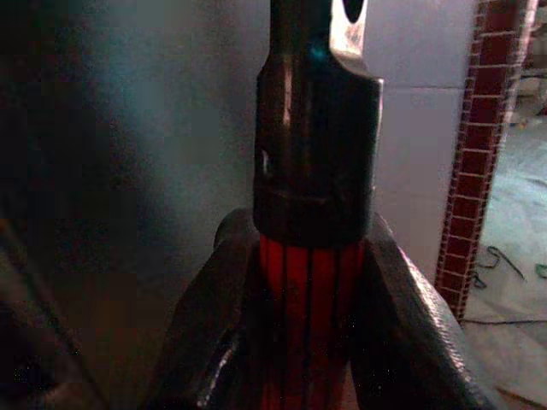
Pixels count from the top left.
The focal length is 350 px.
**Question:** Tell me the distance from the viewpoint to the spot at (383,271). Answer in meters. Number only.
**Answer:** 0.061

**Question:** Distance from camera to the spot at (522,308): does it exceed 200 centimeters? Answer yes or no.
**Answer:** no

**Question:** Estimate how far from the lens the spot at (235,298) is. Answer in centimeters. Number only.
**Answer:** 5.8

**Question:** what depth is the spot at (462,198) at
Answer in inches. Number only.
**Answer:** 26.6

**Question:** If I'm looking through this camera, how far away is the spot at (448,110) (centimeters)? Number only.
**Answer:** 62.2

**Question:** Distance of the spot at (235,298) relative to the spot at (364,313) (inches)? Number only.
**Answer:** 1.0

